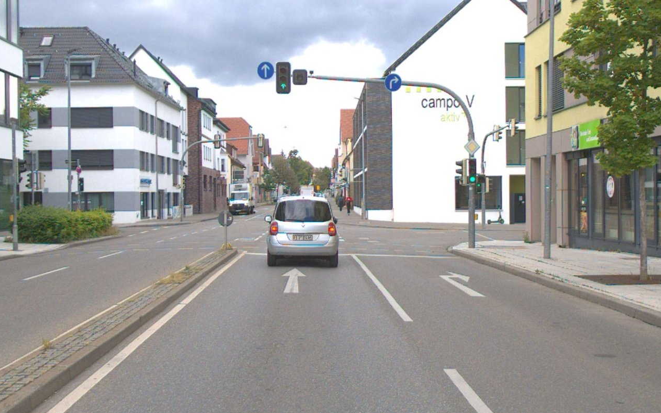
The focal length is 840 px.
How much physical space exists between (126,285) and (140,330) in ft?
18.8

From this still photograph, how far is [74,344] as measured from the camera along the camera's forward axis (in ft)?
26.1

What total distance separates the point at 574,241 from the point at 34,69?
135 ft

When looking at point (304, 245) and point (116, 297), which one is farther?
point (304, 245)

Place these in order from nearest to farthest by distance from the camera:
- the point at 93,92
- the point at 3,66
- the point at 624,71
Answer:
the point at 624,71
the point at 3,66
the point at 93,92

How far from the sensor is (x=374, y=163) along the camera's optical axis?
193 feet

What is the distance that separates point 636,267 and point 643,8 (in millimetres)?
5569

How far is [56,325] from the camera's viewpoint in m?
10.2

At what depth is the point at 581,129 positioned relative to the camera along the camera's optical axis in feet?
88.1

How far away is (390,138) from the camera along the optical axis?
5873 cm

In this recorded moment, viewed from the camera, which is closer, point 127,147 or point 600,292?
point 600,292

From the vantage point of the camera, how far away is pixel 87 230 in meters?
37.0

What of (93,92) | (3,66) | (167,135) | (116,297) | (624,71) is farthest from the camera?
(167,135)

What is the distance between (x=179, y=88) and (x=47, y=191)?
2143 centimetres

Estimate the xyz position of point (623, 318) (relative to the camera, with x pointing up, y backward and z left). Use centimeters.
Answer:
(-143, -1130, -393)

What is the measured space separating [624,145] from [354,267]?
646 centimetres

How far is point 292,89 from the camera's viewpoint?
29.0m

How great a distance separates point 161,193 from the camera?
6722 centimetres

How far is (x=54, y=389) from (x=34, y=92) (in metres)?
53.9

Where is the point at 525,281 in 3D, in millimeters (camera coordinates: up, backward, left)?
(-1394, -16334, -3796)

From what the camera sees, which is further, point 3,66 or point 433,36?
point 433,36

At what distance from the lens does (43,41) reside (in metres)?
60.8

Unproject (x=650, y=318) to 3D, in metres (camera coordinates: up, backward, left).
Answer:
(-1.40, -11.01, -4.19)
